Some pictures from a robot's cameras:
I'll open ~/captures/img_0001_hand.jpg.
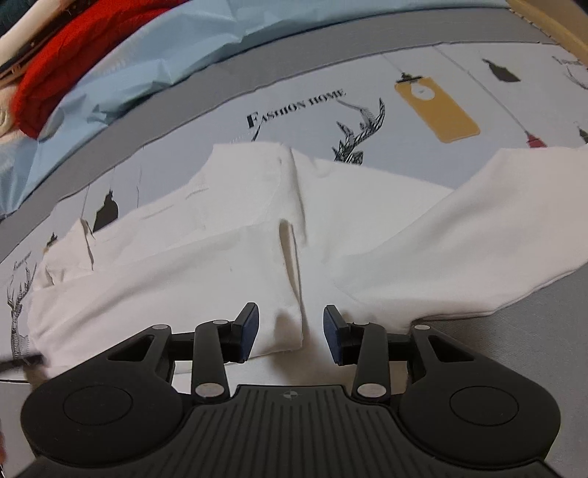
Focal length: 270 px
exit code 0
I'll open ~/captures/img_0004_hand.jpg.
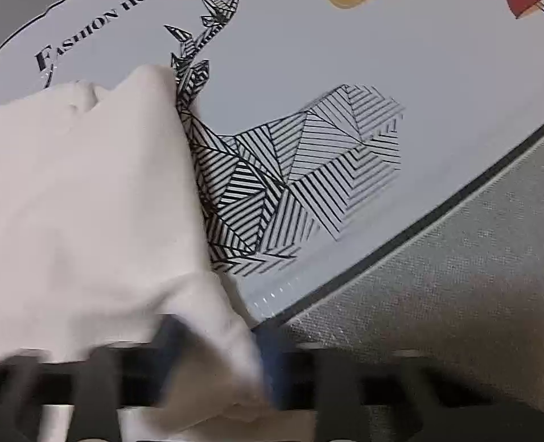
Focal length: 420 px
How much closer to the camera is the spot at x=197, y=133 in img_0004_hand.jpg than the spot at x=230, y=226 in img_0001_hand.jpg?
0.041 m

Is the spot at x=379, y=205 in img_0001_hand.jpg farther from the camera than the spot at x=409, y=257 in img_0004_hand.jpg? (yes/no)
yes

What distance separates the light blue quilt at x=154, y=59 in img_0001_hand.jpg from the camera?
0.404 m

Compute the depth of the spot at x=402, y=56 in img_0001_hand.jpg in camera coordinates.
0.308 m

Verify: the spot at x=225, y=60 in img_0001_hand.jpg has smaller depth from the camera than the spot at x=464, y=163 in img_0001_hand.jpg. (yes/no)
no

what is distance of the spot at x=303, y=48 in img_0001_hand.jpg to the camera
0.365 m

